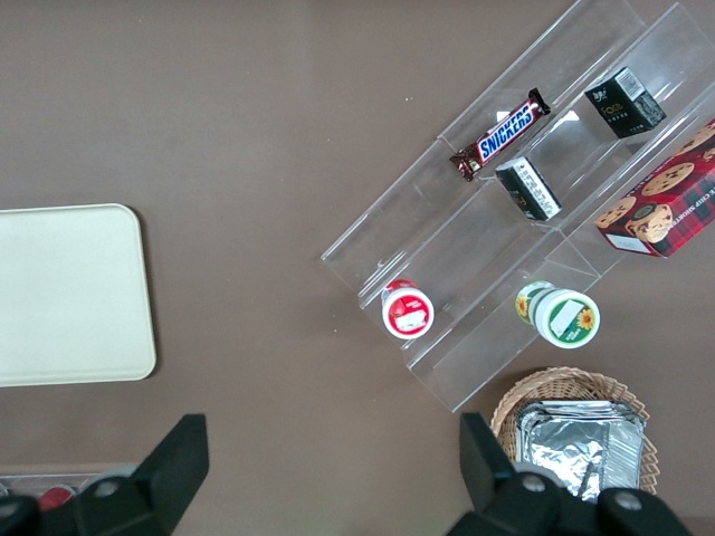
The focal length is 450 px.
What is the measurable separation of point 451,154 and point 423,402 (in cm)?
35.8

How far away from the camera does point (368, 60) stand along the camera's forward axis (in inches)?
23.03

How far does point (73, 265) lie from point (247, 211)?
25.8 centimetres

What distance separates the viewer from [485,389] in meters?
0.66

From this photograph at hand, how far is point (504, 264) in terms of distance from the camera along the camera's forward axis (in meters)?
0.62

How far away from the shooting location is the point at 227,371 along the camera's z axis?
0.65 m

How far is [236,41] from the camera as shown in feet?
1.91

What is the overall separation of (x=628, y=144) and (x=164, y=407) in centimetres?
72.7

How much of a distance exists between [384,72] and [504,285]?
33.1 cm

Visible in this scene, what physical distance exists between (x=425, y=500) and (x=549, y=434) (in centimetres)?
21.4

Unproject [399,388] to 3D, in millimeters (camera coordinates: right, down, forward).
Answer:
(51, 182, 652)

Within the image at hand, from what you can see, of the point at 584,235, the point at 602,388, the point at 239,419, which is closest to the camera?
the point at 584,235

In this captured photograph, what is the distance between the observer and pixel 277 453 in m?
0.67

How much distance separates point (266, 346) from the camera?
644 millimetres

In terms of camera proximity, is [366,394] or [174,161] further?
[366,394]

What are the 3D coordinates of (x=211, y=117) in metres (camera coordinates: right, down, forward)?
(-0.205, -0.198, 0.597)

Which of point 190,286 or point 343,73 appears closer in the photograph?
point 343,73

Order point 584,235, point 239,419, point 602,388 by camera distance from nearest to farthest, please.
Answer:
1. point 584,235
2. point 602,388
3. point 239,419

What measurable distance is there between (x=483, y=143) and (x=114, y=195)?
0.49 metres

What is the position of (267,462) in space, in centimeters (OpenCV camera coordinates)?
(-14.5, 29.8, 66.8)

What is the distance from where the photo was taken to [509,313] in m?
0.58

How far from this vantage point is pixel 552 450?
61.0 cm
